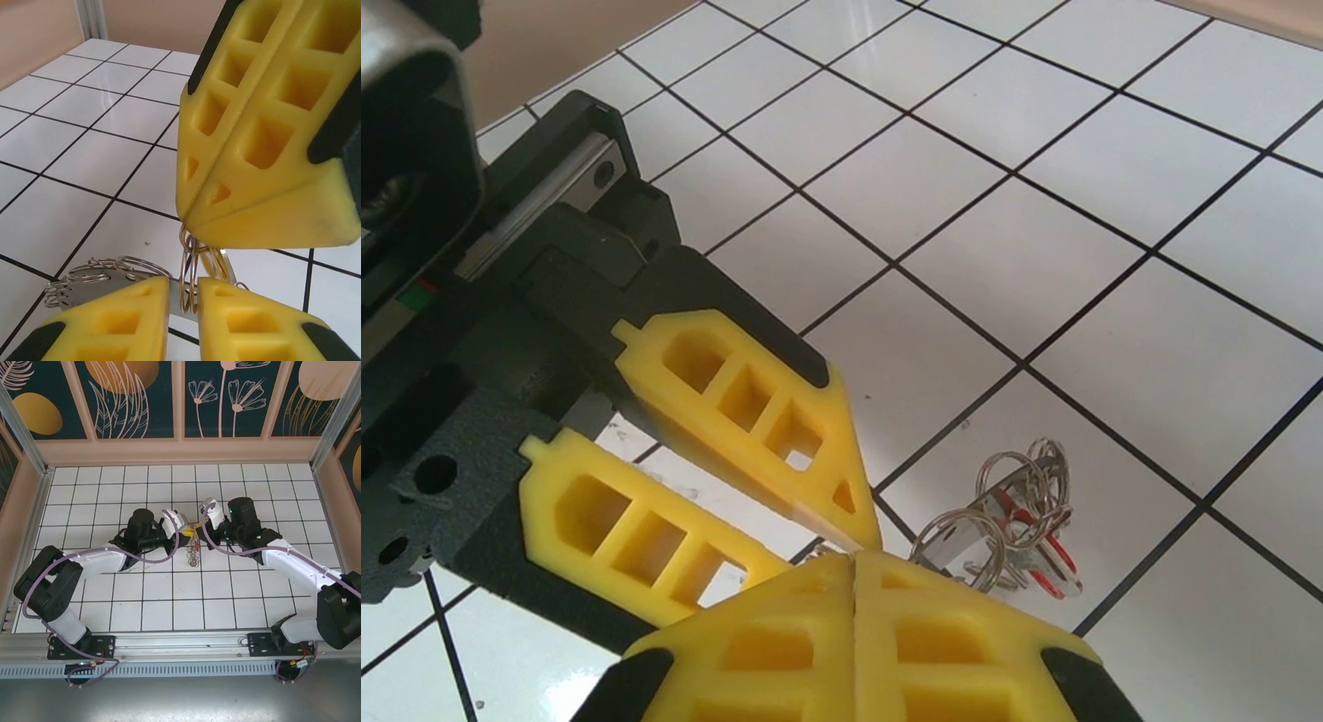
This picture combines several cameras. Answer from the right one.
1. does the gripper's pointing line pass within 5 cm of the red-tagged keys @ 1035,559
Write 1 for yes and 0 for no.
0
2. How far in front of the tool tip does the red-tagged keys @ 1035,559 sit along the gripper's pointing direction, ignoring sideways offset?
0.113 m
